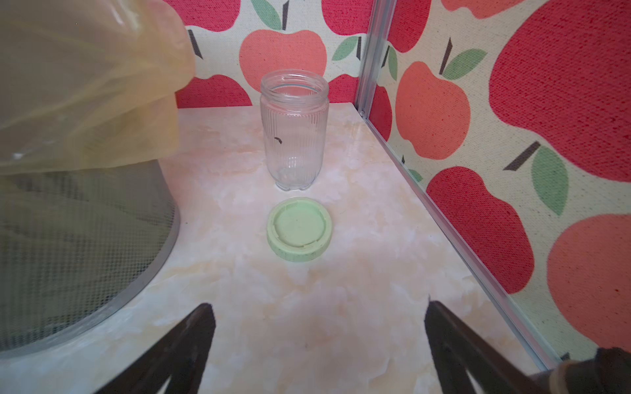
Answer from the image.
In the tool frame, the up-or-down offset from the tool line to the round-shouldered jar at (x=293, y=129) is 3.5 centimeters up.
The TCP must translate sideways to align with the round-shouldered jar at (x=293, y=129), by 2.8 centimeters left.
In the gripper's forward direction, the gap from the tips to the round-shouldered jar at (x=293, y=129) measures 18.4 centimeters.
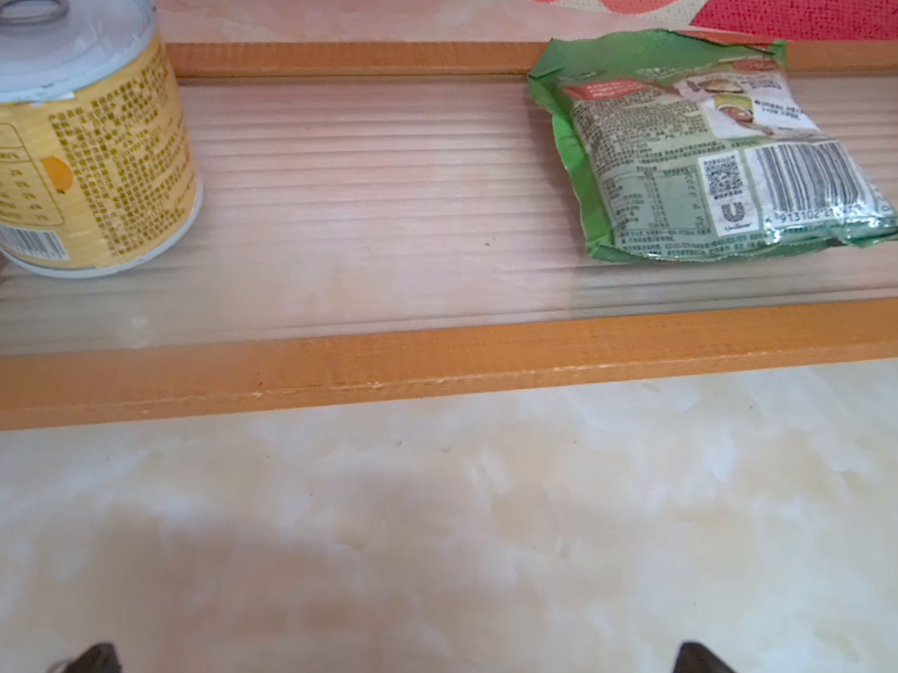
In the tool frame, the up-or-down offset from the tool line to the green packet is 6.1 centimeters up.
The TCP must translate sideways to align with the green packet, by 11.8 centimeters right.
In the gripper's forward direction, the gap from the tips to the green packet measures 15.4 centimeters.
